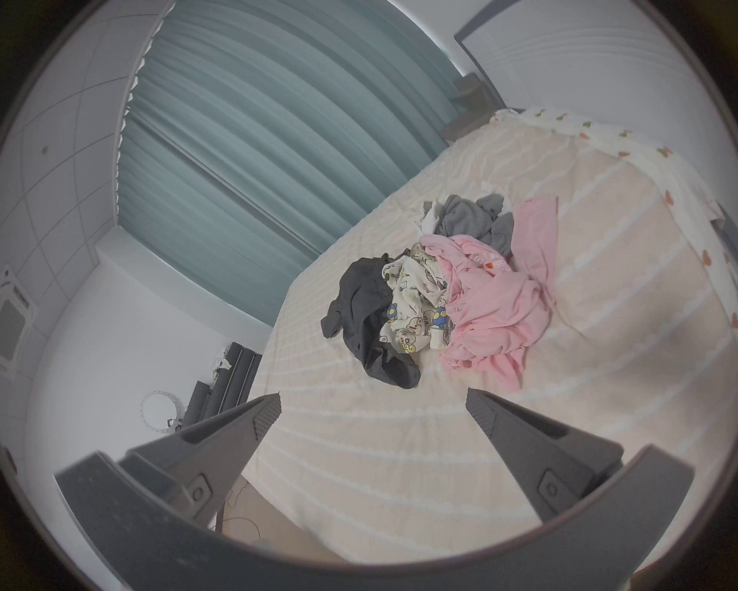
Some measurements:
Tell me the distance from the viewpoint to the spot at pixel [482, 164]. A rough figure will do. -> around 17 in
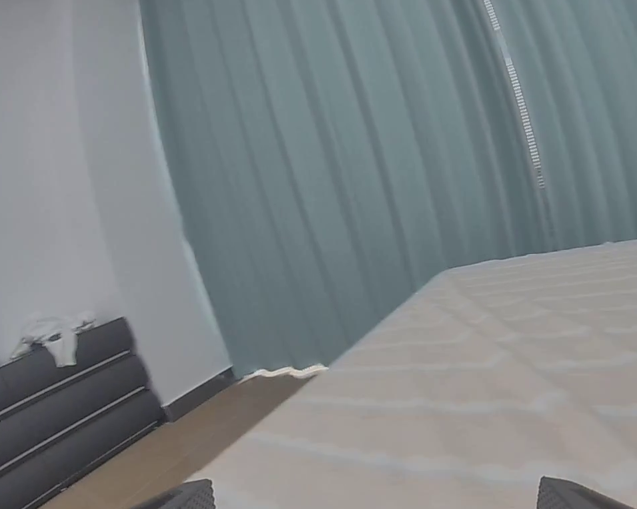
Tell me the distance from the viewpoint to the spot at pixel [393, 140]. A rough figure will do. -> around 47 in
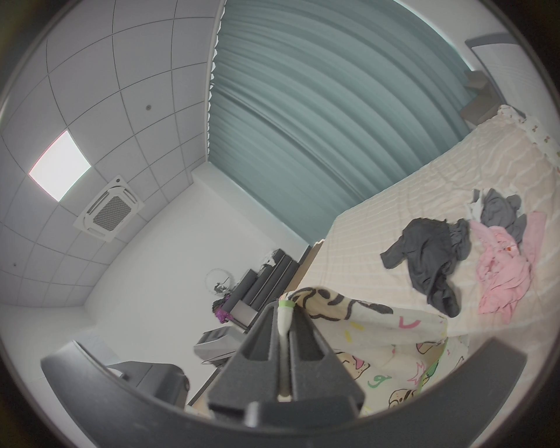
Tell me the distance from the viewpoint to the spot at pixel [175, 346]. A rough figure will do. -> around 76 in
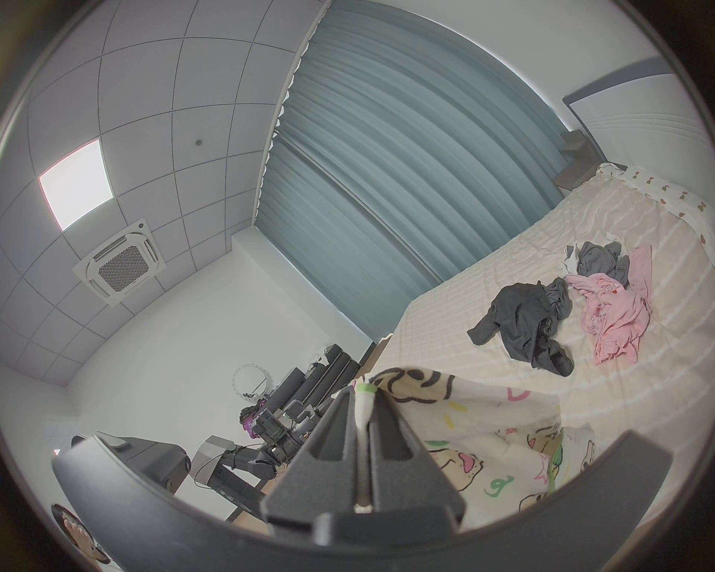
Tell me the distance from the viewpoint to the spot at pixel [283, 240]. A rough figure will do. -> around 112 in
